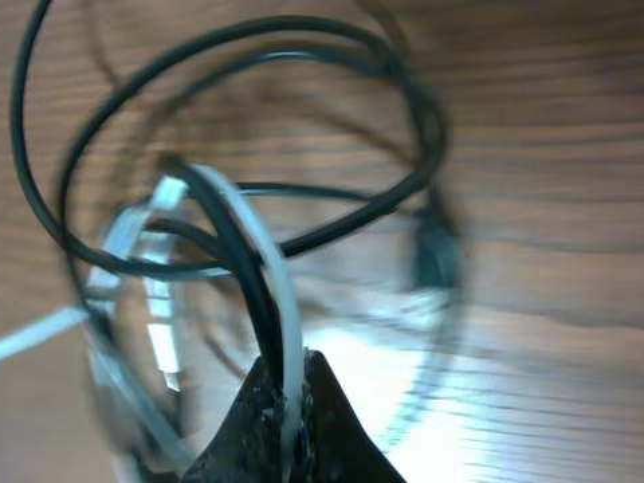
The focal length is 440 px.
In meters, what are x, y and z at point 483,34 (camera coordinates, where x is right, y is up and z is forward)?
(0.053, 0.068, 0.148)

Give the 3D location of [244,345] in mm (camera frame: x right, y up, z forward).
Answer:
(-35, -47, 194)

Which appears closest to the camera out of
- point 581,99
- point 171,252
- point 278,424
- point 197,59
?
point 278,424

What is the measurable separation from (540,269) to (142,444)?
0.680ft

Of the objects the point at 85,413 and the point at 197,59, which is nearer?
the point at 197,59

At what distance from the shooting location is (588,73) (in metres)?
0.14

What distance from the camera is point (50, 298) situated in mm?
218

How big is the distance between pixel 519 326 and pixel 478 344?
0.052 ft

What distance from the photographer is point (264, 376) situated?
0.08 meters

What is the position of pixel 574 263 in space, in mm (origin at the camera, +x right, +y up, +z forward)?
(85, -7, 157)

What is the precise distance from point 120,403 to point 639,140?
249 mm

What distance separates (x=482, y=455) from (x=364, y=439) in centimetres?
14.2

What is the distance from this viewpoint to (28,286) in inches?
8.68

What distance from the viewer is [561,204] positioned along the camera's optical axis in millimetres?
154

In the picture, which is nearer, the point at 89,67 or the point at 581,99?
the point at 581,99

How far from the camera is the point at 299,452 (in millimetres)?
60

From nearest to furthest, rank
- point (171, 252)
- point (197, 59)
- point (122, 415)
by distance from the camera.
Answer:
point (197, 59) < point (171, 252) < point (122, 415)

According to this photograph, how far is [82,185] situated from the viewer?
0.20m

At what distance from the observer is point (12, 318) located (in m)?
0.23

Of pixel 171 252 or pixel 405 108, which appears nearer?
pixel 405 108

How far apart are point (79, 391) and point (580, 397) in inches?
9.27

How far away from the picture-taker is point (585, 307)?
0.16m

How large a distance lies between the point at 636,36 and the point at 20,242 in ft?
0.89
